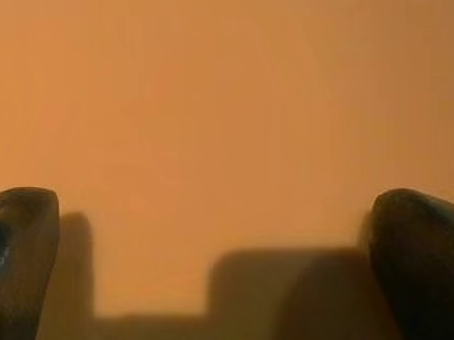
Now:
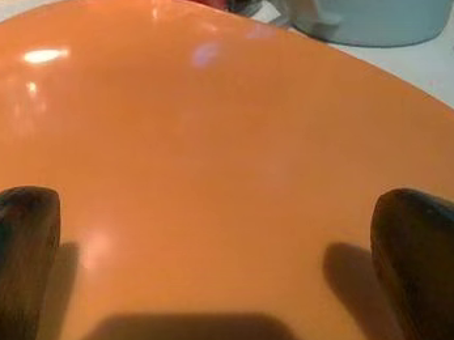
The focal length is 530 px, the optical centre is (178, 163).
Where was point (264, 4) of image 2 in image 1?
out of view
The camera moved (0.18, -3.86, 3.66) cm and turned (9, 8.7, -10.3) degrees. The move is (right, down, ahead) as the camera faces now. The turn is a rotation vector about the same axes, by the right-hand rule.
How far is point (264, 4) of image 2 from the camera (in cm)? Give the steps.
Match in image 1: out of view, so can't triangulate
Depth ≈ 29.9 cm
